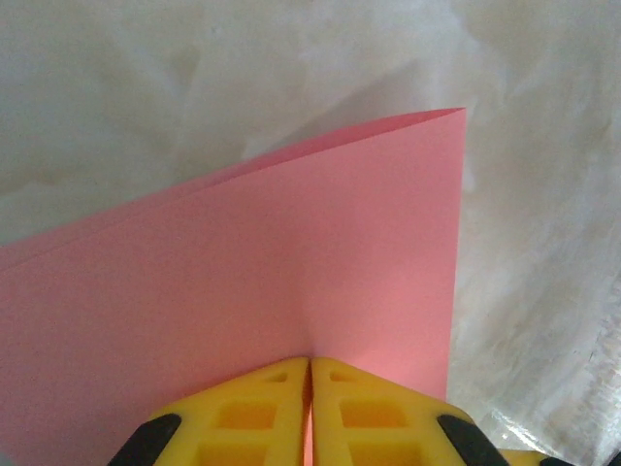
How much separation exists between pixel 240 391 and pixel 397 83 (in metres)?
0.071

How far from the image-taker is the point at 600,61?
128mm

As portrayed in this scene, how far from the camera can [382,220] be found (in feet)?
0.282

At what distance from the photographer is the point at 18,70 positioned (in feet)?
0.156

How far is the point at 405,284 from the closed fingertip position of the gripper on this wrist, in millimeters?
34

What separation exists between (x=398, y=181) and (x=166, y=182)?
4.9cm

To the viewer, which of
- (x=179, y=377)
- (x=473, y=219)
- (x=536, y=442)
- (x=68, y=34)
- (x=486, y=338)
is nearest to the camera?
(x=68, y=34)

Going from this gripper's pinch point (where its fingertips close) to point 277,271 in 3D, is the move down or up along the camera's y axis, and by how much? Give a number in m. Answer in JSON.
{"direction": "up", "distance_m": 0.027}

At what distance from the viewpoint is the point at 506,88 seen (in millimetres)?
104

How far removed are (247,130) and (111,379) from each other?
0.159ft

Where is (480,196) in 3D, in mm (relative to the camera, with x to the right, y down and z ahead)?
(52, -12, 113)

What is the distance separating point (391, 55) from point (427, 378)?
97 mm

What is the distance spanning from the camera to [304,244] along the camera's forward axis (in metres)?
0.076

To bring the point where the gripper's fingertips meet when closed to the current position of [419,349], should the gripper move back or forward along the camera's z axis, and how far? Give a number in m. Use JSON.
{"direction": "forward", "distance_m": 0.020}

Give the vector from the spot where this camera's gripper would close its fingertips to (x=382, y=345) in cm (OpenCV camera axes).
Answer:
(2.0, -0.5, 0.9)

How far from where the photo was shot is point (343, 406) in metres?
0.070

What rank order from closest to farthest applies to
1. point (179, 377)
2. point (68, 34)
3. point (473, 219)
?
point (68, 34) → point (179, 377) → point (473, 219)

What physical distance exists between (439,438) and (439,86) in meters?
0.074

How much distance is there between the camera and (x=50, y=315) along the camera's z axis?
0.056 m

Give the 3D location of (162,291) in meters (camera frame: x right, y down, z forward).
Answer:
(-0.024, 0.009, 0.064)

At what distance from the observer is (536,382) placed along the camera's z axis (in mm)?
190

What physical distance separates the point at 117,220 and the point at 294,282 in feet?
0.117

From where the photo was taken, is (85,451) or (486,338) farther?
(486,338)

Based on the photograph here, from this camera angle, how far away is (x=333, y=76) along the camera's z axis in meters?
0.073

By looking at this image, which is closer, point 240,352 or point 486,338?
point 240,352

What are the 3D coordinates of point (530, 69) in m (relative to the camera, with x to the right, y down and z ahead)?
(0.064, -0.047, 0.107)

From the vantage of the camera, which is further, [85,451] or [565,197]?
[565,197]
